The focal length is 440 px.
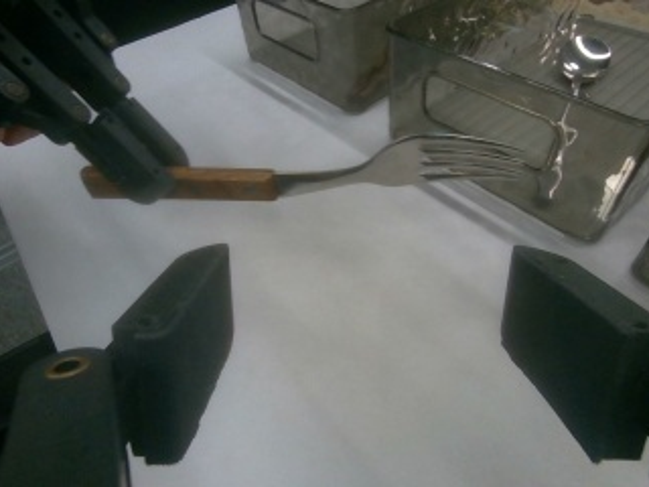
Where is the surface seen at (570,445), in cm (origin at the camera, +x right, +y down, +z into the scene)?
(9.7, 7.9, 17.1)

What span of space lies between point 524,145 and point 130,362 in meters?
0.22

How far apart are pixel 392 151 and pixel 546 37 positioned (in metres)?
0.28

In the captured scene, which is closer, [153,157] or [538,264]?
[538,264]

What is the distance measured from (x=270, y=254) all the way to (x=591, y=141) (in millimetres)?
168

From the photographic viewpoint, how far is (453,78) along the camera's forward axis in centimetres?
23.4

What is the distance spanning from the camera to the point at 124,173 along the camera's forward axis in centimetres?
18.8

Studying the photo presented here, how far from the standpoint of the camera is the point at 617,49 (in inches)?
14.10

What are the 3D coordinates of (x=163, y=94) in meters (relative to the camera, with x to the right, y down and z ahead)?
(-0.139, -0.129, 0.381)

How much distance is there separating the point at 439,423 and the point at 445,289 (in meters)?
0.07

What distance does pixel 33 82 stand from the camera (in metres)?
0.16

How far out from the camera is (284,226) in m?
0.26

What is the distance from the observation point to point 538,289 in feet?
0.28

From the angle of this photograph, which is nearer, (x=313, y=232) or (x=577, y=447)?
(x=577, y=447)

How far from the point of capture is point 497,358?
0.20 m

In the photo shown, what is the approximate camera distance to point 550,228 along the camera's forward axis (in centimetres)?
24.4

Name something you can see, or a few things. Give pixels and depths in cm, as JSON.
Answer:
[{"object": "fork", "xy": [345, 177], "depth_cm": 19.6}]

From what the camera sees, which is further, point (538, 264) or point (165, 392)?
point (538, 264)
